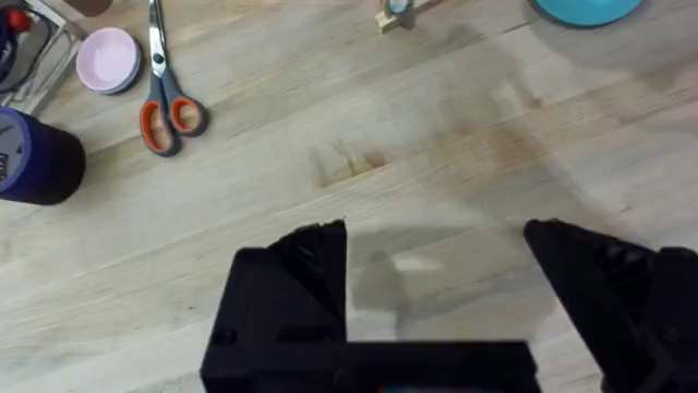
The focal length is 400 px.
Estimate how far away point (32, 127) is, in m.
0.416
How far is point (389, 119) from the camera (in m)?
0.421
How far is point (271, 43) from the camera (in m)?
0.458
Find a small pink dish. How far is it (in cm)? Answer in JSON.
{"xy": [110, 59], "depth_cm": 47.8}
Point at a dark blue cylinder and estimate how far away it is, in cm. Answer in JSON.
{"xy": [33, 158], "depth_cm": 40.8}
